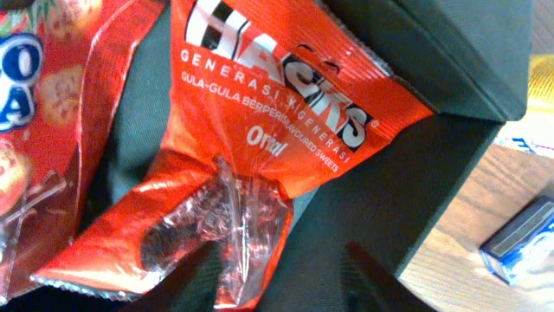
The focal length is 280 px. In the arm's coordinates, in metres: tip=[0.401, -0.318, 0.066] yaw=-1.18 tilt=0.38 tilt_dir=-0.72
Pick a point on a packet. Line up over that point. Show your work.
Packet: pixel (291, 105)
Going straight down, the gripper lands at: (253, 214)
Error right in the picture ≈ 0.019 m
Error up in the picture ≈ 0.046 m
Picture right, in the arm's axes = (cos(yaw), sin(yaw)) = (cos(-1.18), sin(-1.18)) = (0.381, -0.925)
Picture up, in the arm's axes = (-sin(yaw), cos(yaw)) = (0.925, 0.381)
Move = error right × picture right + error up × picture up = 0.019 × (0.381, -0.925) + 0.046 × (0.925, 0.381) = (0.050, 0.000) m
New position = tip + move = (0.401, -0.318) + (0.050, 0.000) = (0.451, -0.318) m
Length of the move = √(0.050² + 0.000²) = 0.050 m
Lined up to begin with (within 0.02 m)? 0.050 ≥ 0.02, so no
